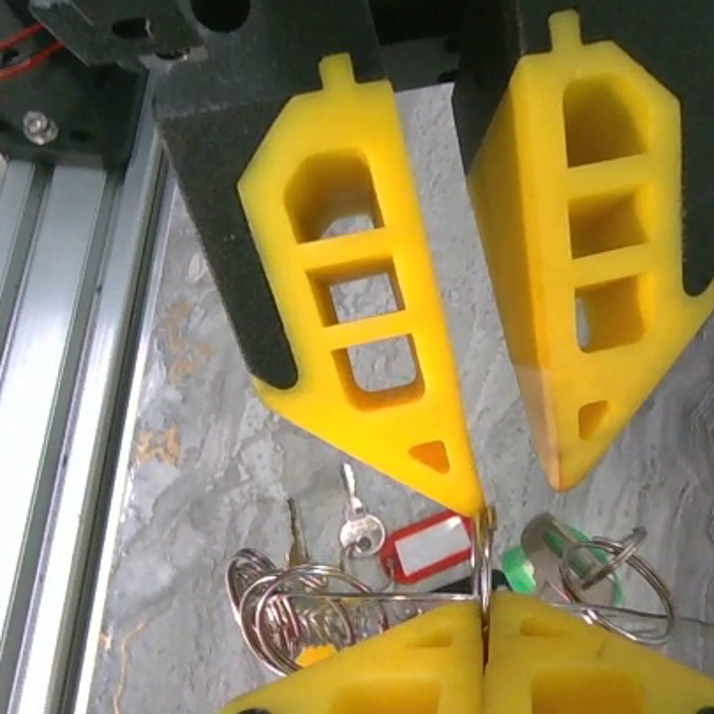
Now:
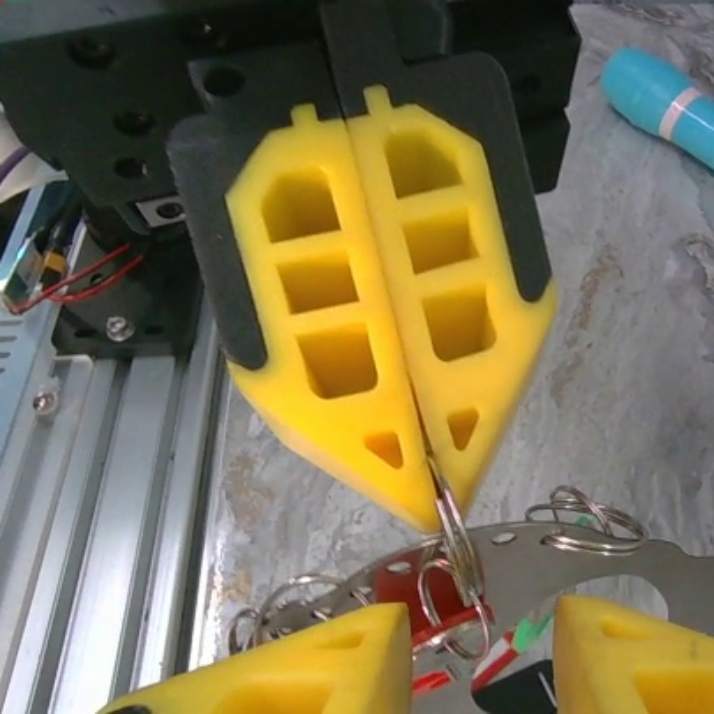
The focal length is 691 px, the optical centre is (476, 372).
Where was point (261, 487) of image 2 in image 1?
[198, 341]
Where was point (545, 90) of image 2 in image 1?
moved
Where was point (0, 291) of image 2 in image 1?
out of view
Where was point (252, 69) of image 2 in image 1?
moved
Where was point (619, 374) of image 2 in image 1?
hidden
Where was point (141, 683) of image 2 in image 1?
[57, 533]
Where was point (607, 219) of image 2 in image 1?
hidden
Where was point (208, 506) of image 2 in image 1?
[137, 354]
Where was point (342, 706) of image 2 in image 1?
on the gripper
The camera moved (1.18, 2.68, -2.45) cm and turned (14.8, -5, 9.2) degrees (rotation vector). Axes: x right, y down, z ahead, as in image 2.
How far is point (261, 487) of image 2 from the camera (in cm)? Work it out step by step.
In image 1: (198, 341)
Lens distortion: small
With the camera's turn undone = (198, 341) rotated by (-14.8, 5, -9.2) degrees = (272, 560)
Parallax in y = 560 - 487 = 73 px
Pixels from centre = 560 - 372 = 188 px
Depth = (focal length × move down - pixels from centre × move ahead) / parallax = (691 × 2.68 - 188 × (-2.45)) / 73 = (1851.88 - (-460.6)) / 73 = 2312.48 / 73 = 31.7 cm
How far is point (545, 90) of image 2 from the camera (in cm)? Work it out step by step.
In image 1: it moved, so can't triangulate
Depth ≈ 14.6 cm
